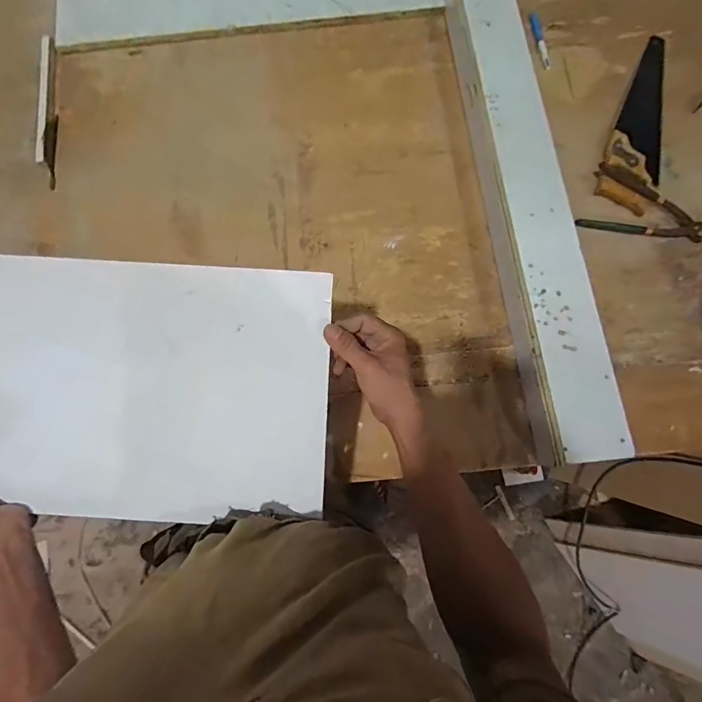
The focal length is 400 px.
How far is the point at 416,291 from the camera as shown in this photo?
2.269ft

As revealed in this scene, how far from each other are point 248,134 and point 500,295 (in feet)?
1.857

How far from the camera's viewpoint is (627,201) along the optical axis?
71.7 cm

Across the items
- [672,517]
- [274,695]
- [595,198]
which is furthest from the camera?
[672,517]

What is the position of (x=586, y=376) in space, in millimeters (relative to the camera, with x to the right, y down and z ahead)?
(386, 42, 649)

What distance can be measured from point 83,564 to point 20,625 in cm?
113.9

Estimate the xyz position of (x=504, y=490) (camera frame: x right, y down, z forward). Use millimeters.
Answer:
(528, 481, 1366)

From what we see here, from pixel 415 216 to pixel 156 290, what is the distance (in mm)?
473

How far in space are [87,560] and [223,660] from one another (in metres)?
1.427

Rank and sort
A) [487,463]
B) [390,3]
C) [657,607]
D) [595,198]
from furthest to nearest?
[657,607] > [390,3] > [595,198] > [487,463]

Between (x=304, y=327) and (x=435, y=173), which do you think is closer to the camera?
(x=304, y=327)

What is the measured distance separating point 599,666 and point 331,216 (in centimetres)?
153.9

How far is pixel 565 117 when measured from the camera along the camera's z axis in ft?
2.516

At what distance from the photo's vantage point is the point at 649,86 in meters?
0.819

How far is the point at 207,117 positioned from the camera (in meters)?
0.775

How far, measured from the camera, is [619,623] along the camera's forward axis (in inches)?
56.12

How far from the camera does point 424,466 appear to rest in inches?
15.58

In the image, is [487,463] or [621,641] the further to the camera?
[621,641]

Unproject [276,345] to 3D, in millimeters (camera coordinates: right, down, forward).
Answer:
(-80, -6, 423)

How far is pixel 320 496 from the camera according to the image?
0.456m

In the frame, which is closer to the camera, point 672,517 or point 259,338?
point 259,338

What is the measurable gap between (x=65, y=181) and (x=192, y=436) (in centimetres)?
58.0

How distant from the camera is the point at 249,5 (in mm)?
855
